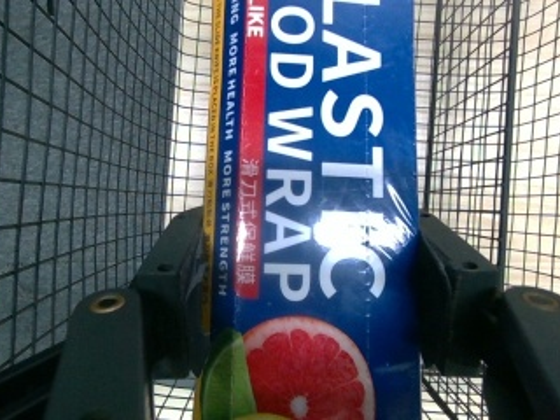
[request] Report the depth value at the plastic wrap box @ (322,202). (Unit: cm)
[reply] about 8.3 centimeters
[request] What depth does the camera see the surface at (338,132) at? (Unit: cm)
[reply] about 8.5 centimeters
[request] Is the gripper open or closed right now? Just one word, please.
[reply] Closed
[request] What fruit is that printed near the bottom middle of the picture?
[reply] A halved grapefruit
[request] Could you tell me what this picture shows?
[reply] A black gripper is holding a blue box of plastic food wrap with fruit printed on it, above a black wire mesh basket.
